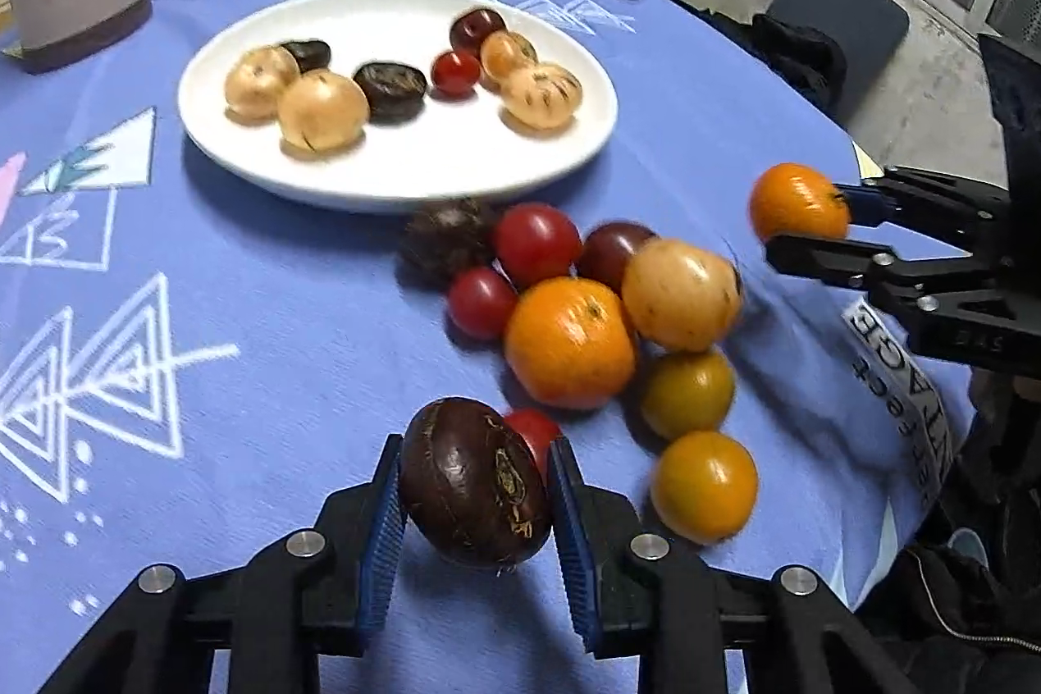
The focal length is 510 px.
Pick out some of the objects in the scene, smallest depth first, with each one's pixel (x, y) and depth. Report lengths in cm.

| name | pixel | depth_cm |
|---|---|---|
| small orange fruit | [704, 486] | 13.9 |
| small orange fruit | [679, 295] | 14.4 |
| red cherry tomato | [536, 428] | 15.1 |
| yellow round fruit | [682, 394] | 16.0 |
| small orange fruit | [568, 341] | 16.1 |
| small orange fruit | [788, 198] | 16.6 |
| red cherry tomato | [534, 243] | 17.8 |
| red cherry tomato | [481, 302] | 18.3 |
| red cherry tomato | [454, 74] | 27.2 |

